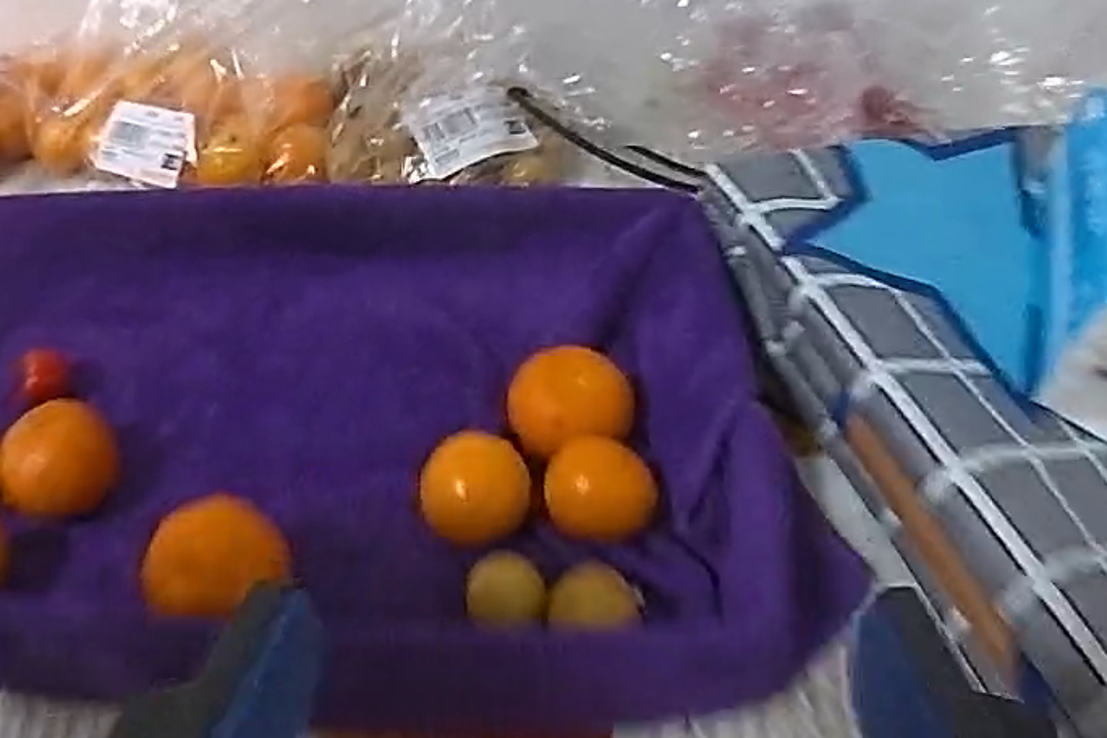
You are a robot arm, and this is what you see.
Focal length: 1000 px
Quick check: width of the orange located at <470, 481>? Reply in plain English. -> The breadth of the orange located at <470, 481> is about 35 millimeters.
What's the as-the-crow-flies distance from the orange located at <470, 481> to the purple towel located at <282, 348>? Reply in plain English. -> The segment joining the orange located at <470, 481> and the purple towel located at <282, 348> has a length of 116 millimeters.
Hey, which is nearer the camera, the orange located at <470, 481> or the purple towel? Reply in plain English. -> From the camera's viewpoint, the closer of the orange located at <470, 481> and the purple towel is the orange.
